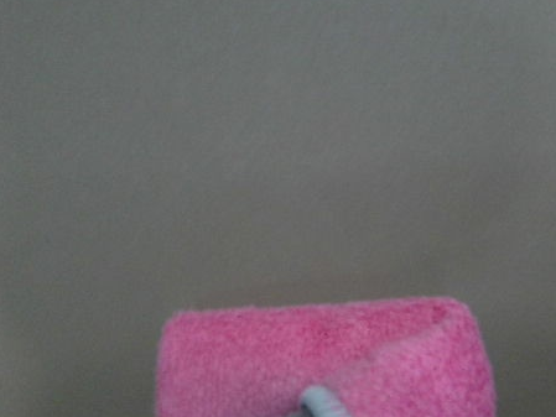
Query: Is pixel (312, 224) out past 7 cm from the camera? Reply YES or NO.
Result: YES
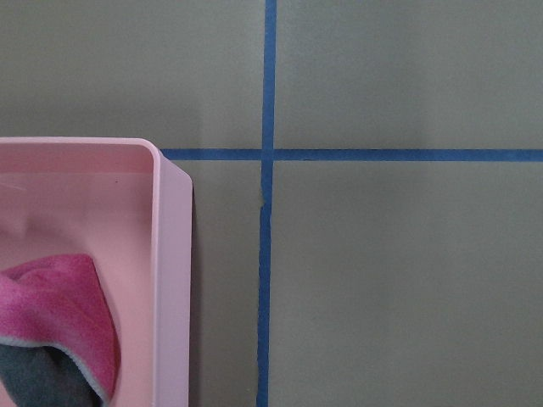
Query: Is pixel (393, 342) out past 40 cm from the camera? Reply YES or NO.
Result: NO
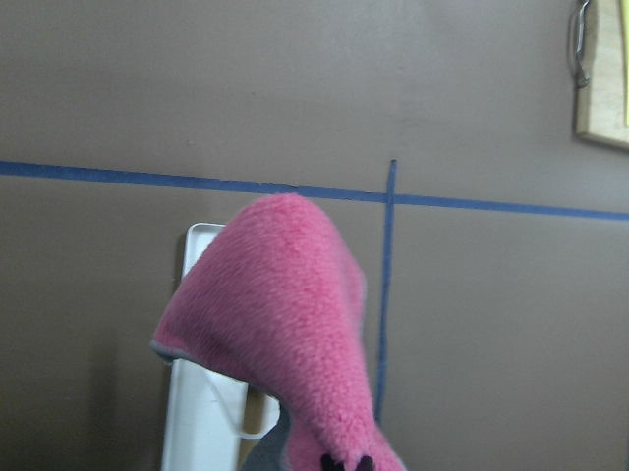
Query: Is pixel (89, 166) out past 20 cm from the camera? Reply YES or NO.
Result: YES
